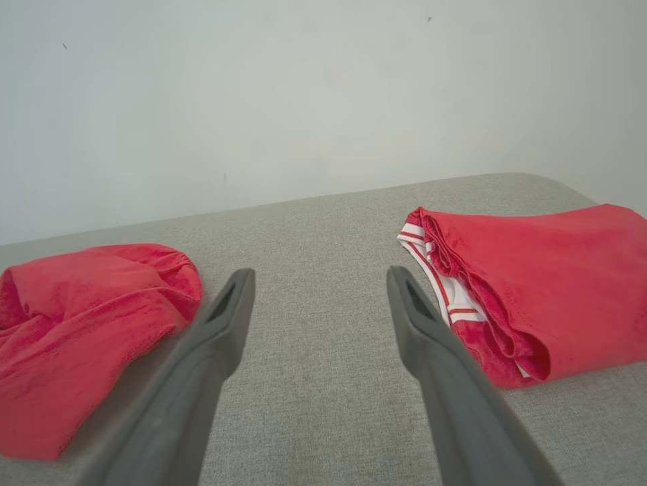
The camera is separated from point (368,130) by 61 centimeters.
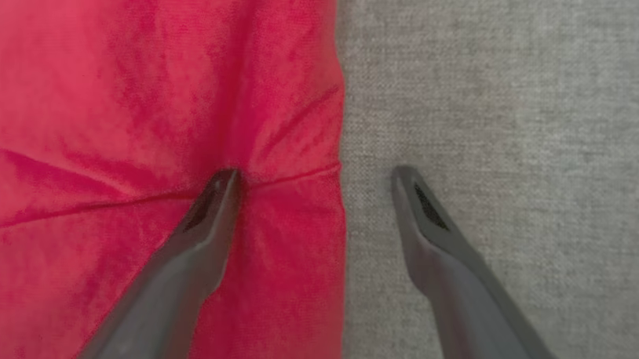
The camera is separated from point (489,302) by 7 centimeters.
